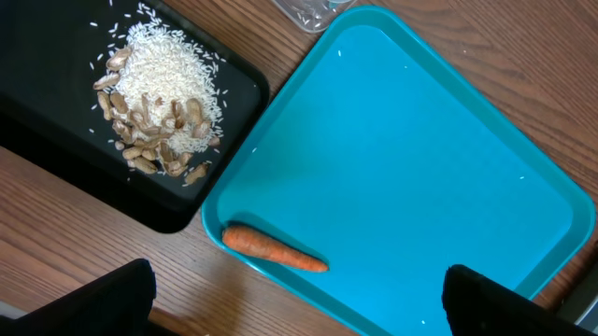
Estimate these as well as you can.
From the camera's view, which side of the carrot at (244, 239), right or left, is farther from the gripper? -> left
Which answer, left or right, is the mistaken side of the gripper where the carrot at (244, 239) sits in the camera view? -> right
